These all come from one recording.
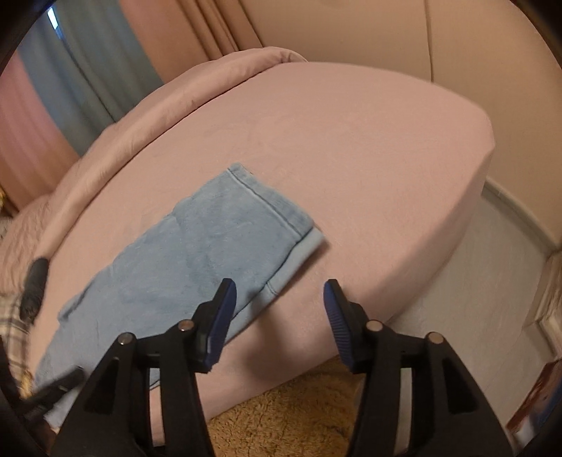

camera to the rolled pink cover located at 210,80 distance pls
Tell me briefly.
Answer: Roughly 50.6 cm from the viewpoint.
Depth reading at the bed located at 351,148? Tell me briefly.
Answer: 19.9 cm.
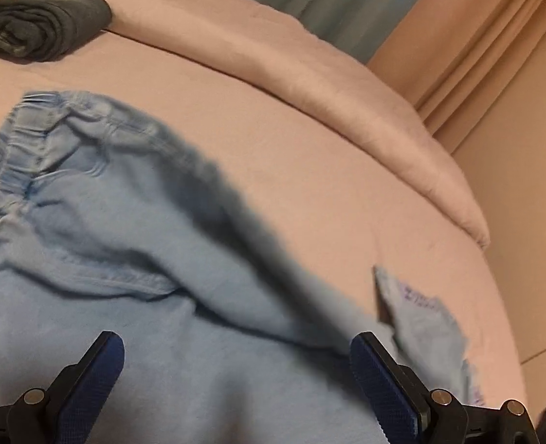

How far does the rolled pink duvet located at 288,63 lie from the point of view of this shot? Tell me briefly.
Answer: That's 54.9 cm.
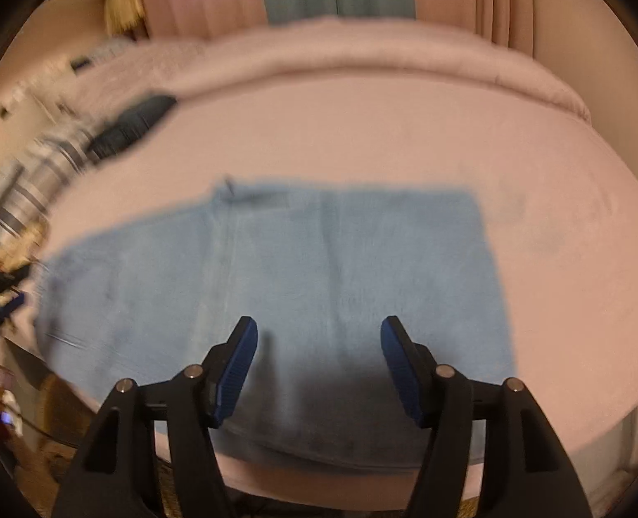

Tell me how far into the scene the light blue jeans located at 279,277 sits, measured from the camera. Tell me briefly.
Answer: Roughly 15.7 cm.
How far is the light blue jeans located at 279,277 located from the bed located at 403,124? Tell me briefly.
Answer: ~24.9 cm
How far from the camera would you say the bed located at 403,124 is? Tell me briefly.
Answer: Approximately 27.1 cm.
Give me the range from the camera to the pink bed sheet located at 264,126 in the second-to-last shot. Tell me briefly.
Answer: I'd estimate 45.5 cm.
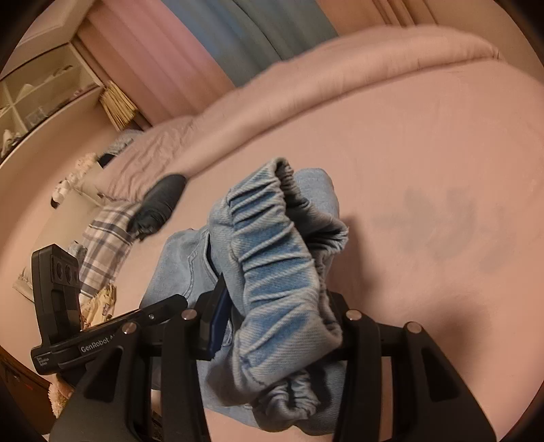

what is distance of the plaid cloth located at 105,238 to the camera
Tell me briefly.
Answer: It's 61.7 cm away.
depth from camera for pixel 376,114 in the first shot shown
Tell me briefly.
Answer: 22.3 cm.
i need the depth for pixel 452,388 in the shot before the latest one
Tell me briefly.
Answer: I'd say 6.3 cm.
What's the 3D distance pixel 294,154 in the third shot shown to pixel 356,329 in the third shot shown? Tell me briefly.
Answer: About 19.5 cm apart.
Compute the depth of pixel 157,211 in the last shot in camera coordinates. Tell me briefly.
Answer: The camera is 54.4 cm from pixel 157,211 in the last shot.
